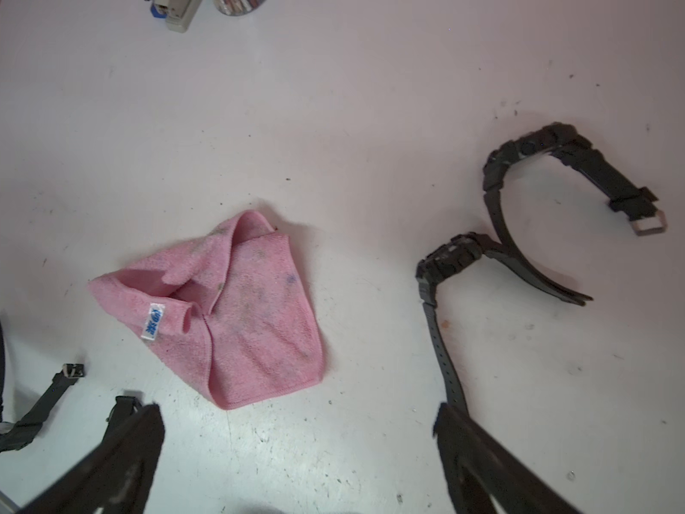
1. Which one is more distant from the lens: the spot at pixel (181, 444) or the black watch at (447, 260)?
The spot at pixel (181, 444) is deeper.
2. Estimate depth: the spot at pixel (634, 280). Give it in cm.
I'd estimate 25.9 cm.
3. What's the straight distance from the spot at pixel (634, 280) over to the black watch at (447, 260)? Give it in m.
Somewhere around 0.152 m.
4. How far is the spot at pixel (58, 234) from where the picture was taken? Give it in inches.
It's about 12.8 in away.
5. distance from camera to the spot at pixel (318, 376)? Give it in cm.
Estimated at 26.0 cm.
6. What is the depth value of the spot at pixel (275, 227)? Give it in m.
Close to 0.298 m.
